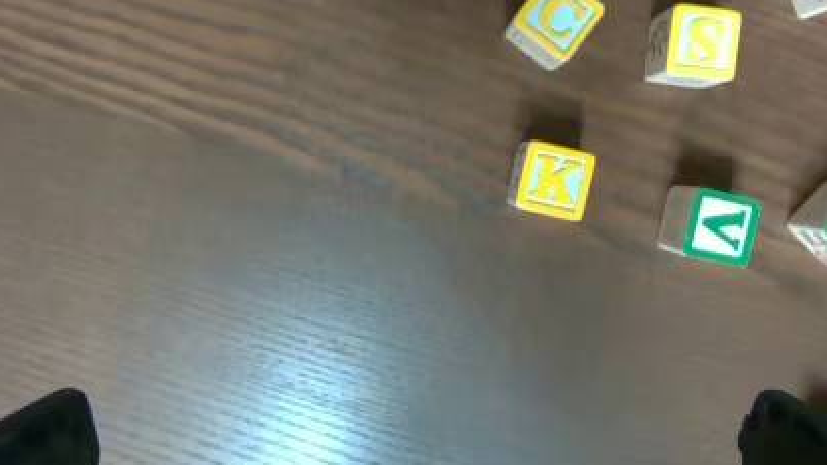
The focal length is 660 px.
Suppose a tracker confused the two and placed the light-wood cube at (x=694, y=41) at the yellowish cube at (x=559, y=17)'s location. In the image, is its error toward the left or right?
=> Left.
Which sits closer to the frame's right border: the light-wood cube at (x=694, y=41) or the yellowish cube at (x=559, y=17)?
=> The light-wood cube.
